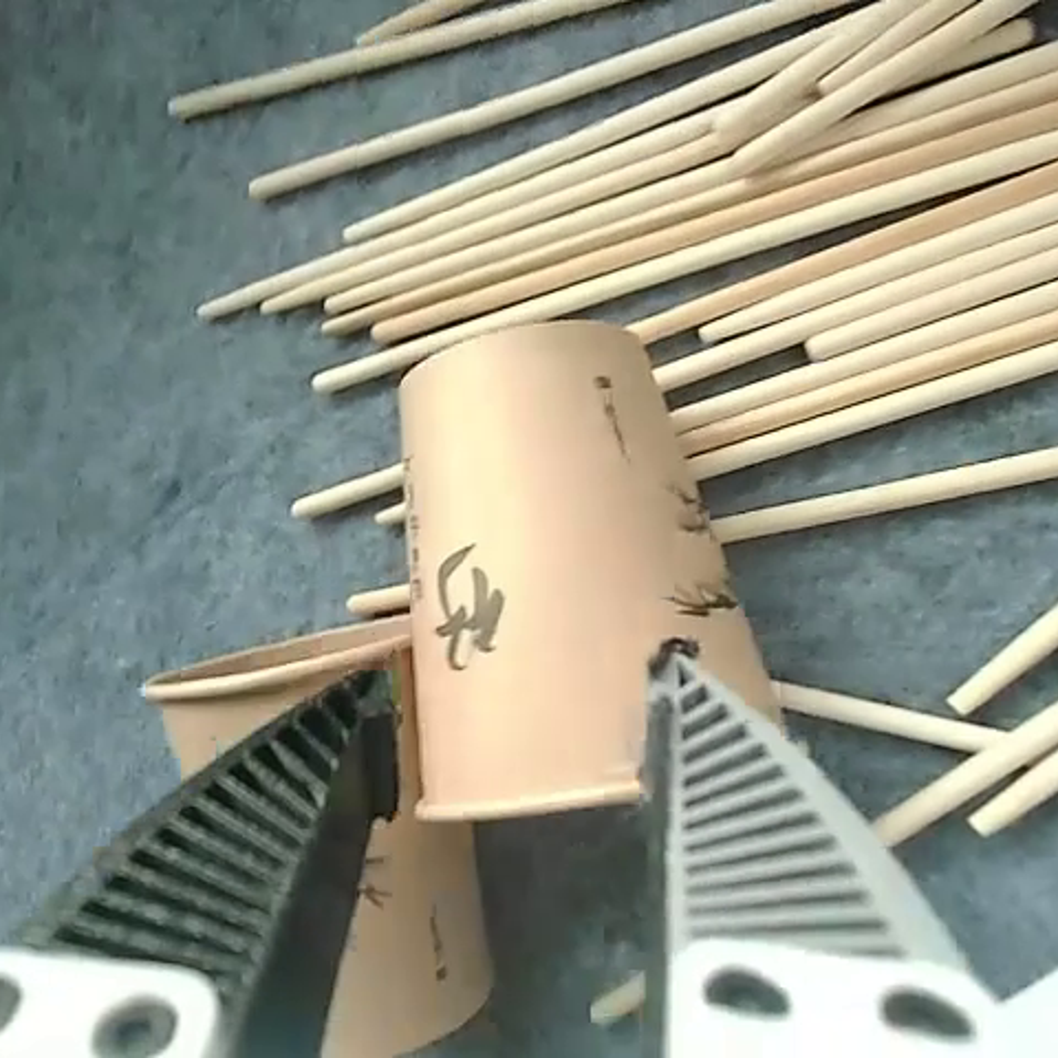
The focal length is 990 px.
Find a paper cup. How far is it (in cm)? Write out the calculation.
Location: (538, 574)
Opposite edges: (411, 587), (718, 544)
Apparent size = √((718 - 411)² + (587 - 544)²) = 310 px
Actual size ≈ 5.8 cm
Depth = focal length × actual size / apparent size = 990 × 5.8 / 310 = 18.5 cm
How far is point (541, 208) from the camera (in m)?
0.240
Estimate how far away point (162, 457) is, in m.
0.307
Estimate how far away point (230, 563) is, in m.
0.293
